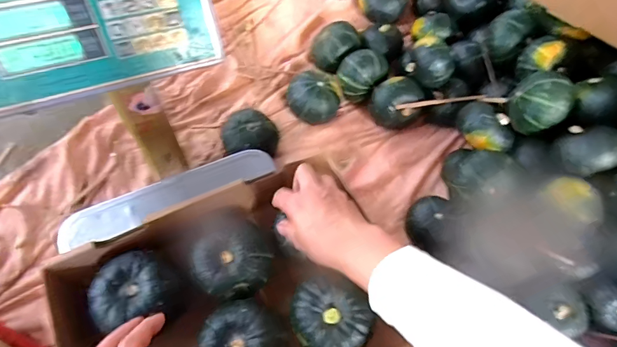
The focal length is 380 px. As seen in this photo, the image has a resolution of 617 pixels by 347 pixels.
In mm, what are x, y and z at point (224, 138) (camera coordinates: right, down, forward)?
(-138, -57, 629)

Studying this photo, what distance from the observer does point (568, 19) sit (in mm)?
547

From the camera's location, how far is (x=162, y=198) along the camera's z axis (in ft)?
1.777

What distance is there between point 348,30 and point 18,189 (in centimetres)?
60.5

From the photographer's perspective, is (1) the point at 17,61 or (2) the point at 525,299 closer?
(1) the point at 17,61

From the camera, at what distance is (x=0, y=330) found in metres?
0.517

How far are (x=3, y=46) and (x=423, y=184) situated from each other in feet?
1.903

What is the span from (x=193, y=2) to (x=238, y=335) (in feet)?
1.150

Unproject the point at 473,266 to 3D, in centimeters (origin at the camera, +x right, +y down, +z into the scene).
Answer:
(23.8, 13.4, 54.8)

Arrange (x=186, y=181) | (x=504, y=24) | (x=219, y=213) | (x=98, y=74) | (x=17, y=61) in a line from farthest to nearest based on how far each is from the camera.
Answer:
(x=504, y=24) > (x=186, y=181) > (x=219, y=213) > (x=98, y=74) > (x=17, y=61)

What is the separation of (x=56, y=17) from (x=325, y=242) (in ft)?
1.072

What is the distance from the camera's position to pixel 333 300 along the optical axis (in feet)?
1.361

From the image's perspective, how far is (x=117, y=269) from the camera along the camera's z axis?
1.323 feet

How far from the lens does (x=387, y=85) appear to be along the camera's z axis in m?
0.653

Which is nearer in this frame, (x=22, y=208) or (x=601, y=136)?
(x=601, y=136)

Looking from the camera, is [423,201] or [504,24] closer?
[423,201]

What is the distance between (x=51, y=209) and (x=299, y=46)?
51.5 centimetres

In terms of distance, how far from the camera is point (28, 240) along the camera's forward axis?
568 mm

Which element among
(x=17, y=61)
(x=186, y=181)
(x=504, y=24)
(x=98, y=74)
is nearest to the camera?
(x=17, y=61)

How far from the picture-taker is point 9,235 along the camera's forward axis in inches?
22.39

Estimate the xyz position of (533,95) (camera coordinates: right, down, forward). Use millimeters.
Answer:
(333, -115, 561)

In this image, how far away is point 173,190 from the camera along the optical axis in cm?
55.0

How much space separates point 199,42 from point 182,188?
22.5cm
